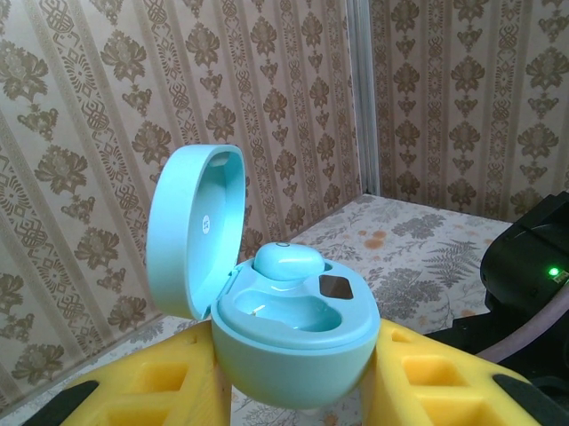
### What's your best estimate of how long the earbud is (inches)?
approx. 0.8 inches

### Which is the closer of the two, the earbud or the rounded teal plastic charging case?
the rounded teal plastic charging case

